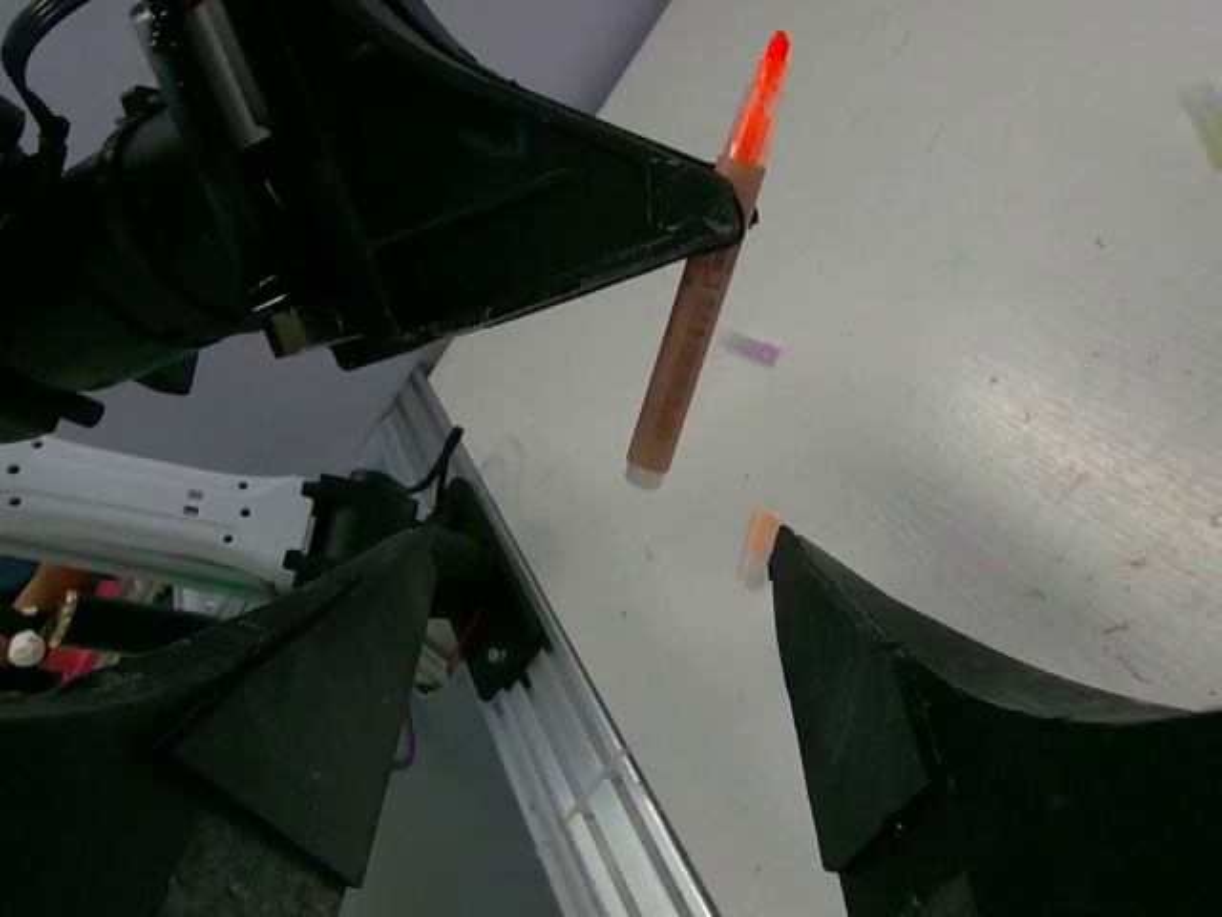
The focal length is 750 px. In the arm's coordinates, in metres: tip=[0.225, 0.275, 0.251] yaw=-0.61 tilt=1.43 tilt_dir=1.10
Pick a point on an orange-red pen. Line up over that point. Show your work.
Orange-red pen: pixel (745, 157)
Where the gripper would land: (1032, 705)
Gap right in the image ≈ 0.042 m (measured parallel to the ground, though from here the point appears left of the landing spot)
Gap up in the image ≈ 0.077 m
Image right, in the arm's axes = (cos(yaw), sin(yaw)) = (cos(-0.61), sin(-0.61)) = (0.820, -0.573)
Image up, in the arm's axes = (-sin(yaw), cos(yaw)) = (0.573, 0.820)
Move = gap right · image right + gap up · image up = 0.042 · (0.820, -0.573) + 0.077 · (0.573, 0.820) = (0.079, 0.039) m
New position = tip + move = (0.225, 0.275) + (0.079, 0.039) = (0.304, 0.314) m
Distance to move = √(0.079² + 0.039²) = 0.088 m
Lined up already (within 0.02 m)? 0.088 ≥ 0.02, so no
